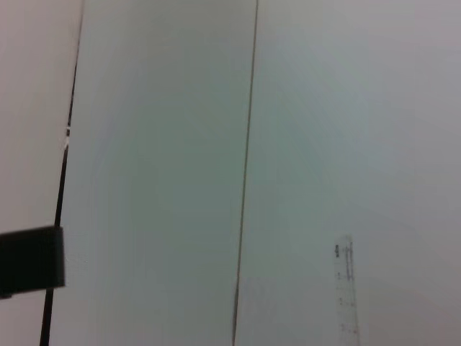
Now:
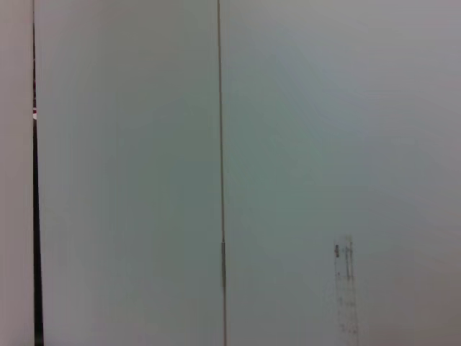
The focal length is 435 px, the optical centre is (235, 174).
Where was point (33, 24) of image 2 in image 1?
[76, 65]
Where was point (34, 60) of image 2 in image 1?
[73, 98]
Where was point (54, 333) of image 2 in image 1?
out of view
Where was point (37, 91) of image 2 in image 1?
[72, 127]
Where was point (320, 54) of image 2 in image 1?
[344, 120]
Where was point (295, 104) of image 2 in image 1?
[318, 163]
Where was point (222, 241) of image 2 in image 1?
[236, 289]
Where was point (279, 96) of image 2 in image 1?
[303, 155]
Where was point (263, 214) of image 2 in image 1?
[278, 266]
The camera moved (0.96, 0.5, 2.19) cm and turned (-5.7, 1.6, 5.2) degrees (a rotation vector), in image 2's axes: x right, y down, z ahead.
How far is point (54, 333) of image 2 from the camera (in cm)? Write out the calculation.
Same point in image 1: out of view, so can't triangulate
Depth by eye ≈ 67.0 cm
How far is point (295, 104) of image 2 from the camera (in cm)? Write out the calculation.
Same point in image 1: (318, 163)
Lens distortion: small
With the camera's turn undone = (318, 163) rotated by (5.7, -1.6, -5.2) degrees = (303, 113)
Parallax in y = 113 - 104 = 9 px, too small to triangulate
Depth by eye ≈ 39.2 cm
